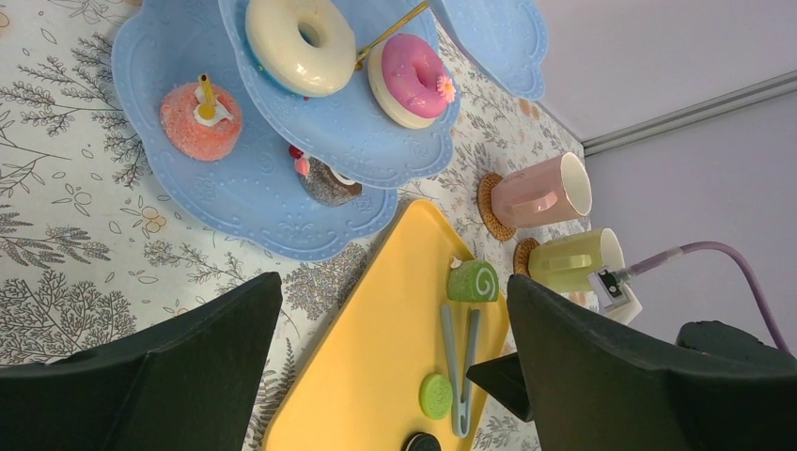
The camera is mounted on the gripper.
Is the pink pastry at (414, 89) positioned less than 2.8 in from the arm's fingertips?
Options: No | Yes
No
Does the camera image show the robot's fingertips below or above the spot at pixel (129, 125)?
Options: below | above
below
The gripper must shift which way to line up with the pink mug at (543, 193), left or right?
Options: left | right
right
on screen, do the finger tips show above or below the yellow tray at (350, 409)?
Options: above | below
above
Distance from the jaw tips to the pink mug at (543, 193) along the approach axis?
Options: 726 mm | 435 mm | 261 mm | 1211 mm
261 mm
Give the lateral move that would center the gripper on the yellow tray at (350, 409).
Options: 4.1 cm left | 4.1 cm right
4.1 cm left
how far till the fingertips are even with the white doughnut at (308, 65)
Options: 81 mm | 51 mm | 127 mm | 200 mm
127 mm
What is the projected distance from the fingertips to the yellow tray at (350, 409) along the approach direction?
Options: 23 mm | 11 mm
23 mm
